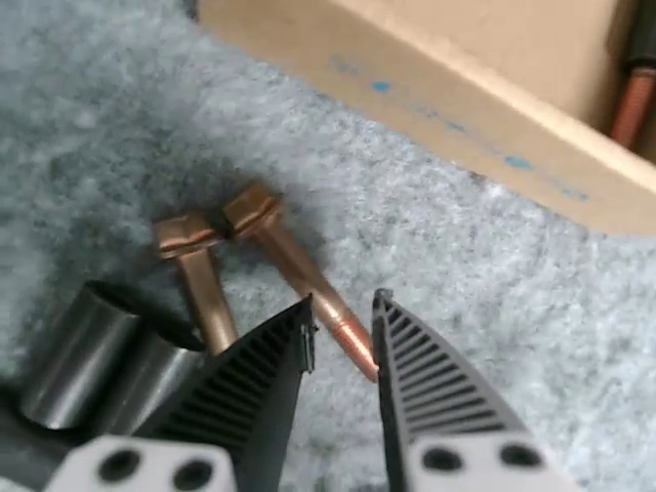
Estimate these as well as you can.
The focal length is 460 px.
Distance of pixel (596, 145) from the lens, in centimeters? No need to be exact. 10 cm
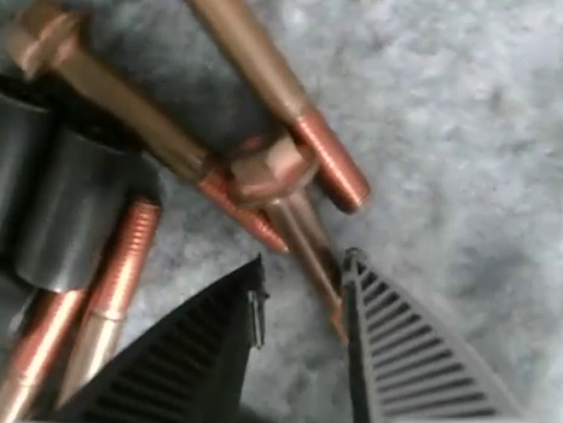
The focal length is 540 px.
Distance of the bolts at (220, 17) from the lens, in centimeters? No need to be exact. 11 cm
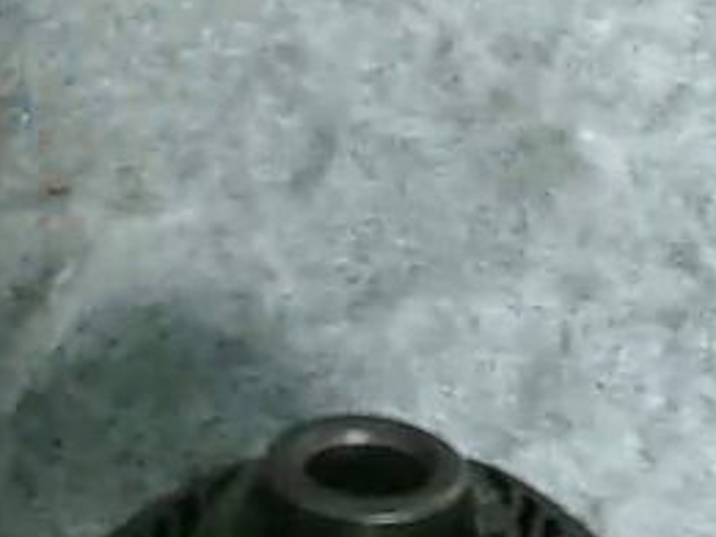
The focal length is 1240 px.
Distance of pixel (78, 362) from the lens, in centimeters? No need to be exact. 17 cm
